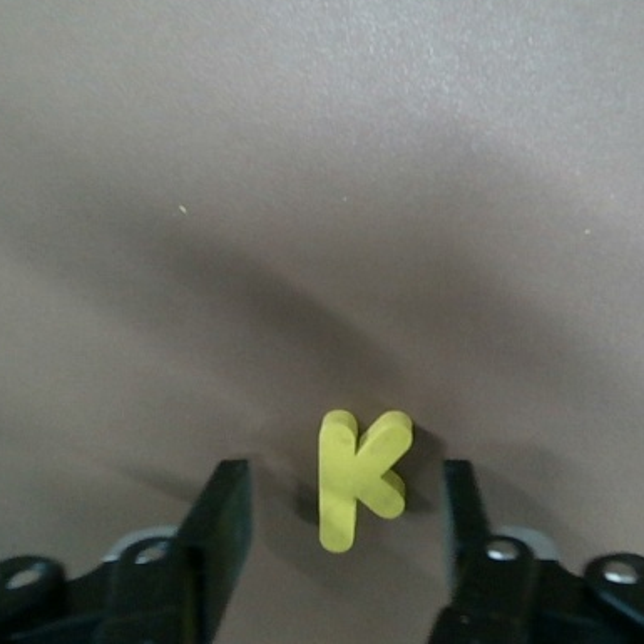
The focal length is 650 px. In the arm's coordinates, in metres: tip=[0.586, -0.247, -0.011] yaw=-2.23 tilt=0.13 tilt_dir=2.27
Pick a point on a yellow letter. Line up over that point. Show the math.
Yellow letter: pixel (355, 472)
Going straight down, the gripper lands at: (344, 494)
Offset right in the picture ≈ 0.004 m
Offset up in the picture ≈ 0.012 m
Picture right, in the arm's axes = (cos(yaw), sin(yaw)) = (cos(-2.23), sin(-2.23)) = (-0.612, -0.790)
Picture up, in the arm's axes = (-sin(yaw), cos(yaw)) = (0.790, -0.612)
Move = offset right × picture right + offset up × picture up = 0.004 × (-0.612, -0.790) + 0.012 × (0.790, -0.612) = (0.007, -0.011) m
New position = tip + move = (0.586, -0.247) + (0.007, -0.011) = (0.593, -0.258) m
Distance to move = √(0.007² + (-0.011)²) = 0.013 m
Lined up before moving (within 0.02 m)? 0.013 < 0.02, so yes
